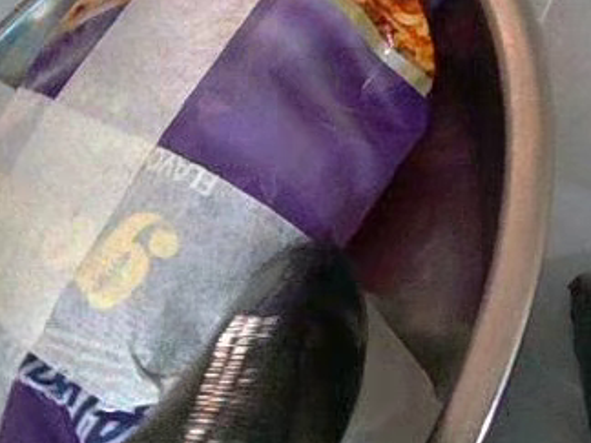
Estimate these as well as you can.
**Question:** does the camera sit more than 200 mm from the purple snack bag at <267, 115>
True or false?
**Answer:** false

